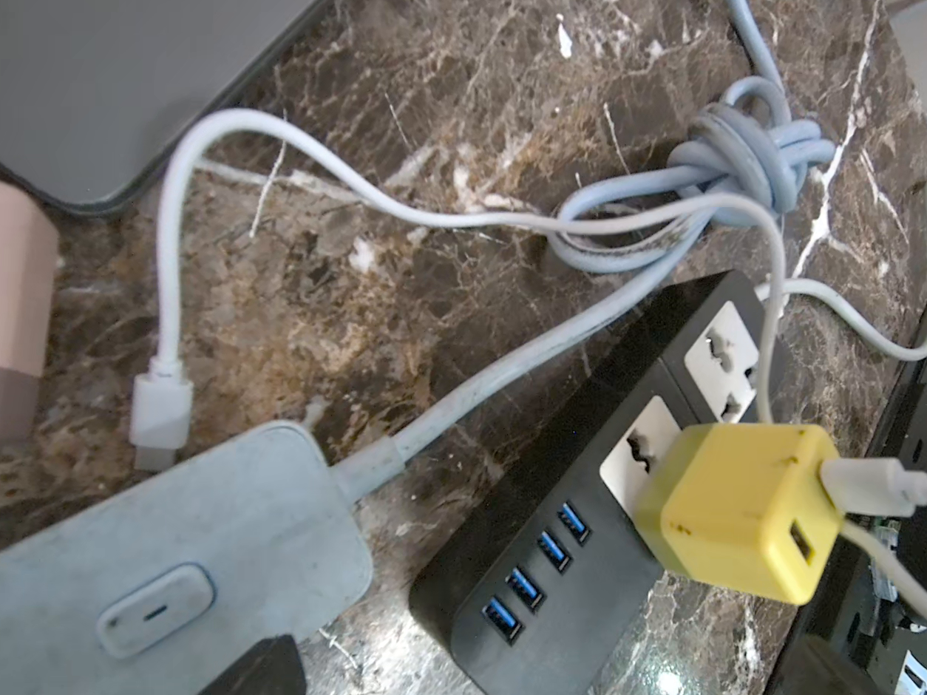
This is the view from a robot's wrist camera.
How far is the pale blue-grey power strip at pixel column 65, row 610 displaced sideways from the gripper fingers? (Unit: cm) Left: 8.5 centimetres.
